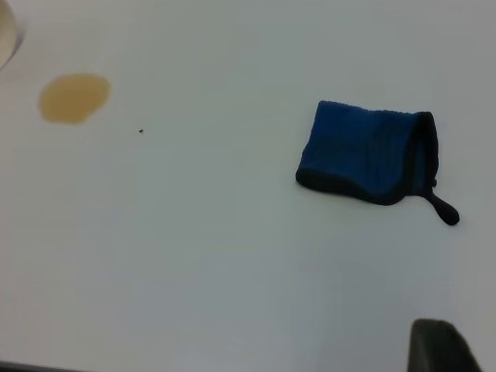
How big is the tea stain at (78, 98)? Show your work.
Physical span ≈ 6.9 cm
Edges: (40, 98), (107, 98)
Span in pixels = 107 - 40 = 67 px
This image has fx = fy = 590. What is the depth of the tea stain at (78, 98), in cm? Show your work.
Distance from the camera = focal length * physical span / span in pixels = 590 * 6.9 / 67 = 60.8 cm
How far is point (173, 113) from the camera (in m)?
0.612
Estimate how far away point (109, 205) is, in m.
0.553
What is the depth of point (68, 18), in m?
0.687
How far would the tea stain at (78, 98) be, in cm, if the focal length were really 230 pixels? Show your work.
Distance from the camera = focal length * physical span / span in pixels = 230 * 6.9 / 67 = 23.7 cm
